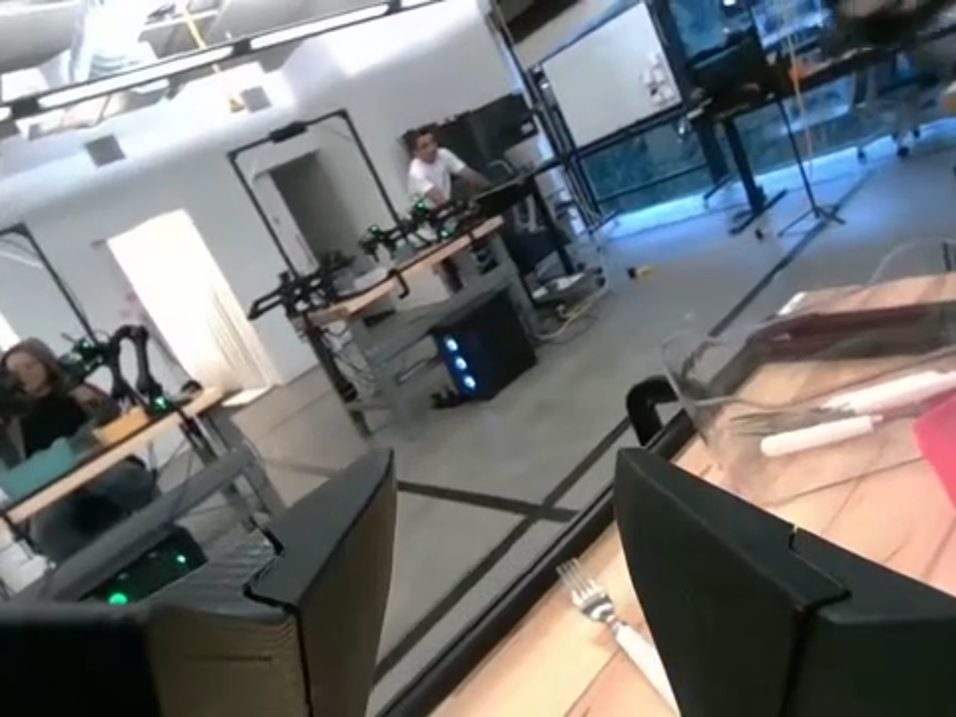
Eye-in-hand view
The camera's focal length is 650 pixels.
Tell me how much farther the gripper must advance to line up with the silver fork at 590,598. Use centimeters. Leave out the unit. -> 31.1
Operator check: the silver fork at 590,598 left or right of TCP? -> right
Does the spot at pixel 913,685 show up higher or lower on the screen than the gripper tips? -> lower
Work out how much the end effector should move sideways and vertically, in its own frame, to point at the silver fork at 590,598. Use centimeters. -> 10.1 right / 28.5 down
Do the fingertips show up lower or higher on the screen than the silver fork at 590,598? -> higher
